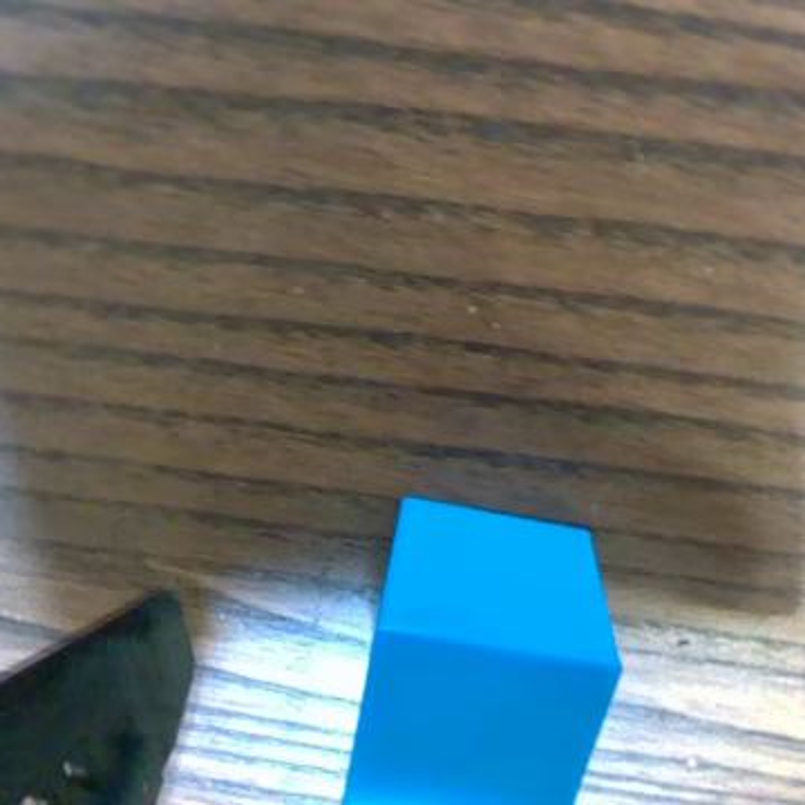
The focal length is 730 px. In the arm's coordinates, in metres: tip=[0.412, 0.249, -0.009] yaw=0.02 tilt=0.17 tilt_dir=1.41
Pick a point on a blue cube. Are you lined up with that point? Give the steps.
Blue cube: pixel (493, 674)
Where the gripper would land: (500, 634)
Gap right in the picture ~ -0.002 m
Gap up in the picture ~ 0.009 m, ignoring height (the point only appears below the landing spot because of the viewpoint)
Picture right, in the arm's axes = (cos(yaw), sin(yaw)) = (cos(0.02), sin(0.02)) = (1.000, 0.020)
Picture up, in the arm's axes = (-sin(yaw), cos(yaw)) = (-0.020, 1.000)
Move = gap right * picture right + gap up * picture up = -0.002 * (1.000, 0.020) + 0.009 * (-0.020, 1.000) = (-0.002, 0.009) m
New position = tip + move = (0.412, 0.249) + (-0.002, 0.009) = (0.410, 0.258) m
Length of the move = sqrt((-0.002)**2 + 0.009**2) = 0.009 m
Lined up (within 0.02 m)? 0.009 < 0.02, so yes
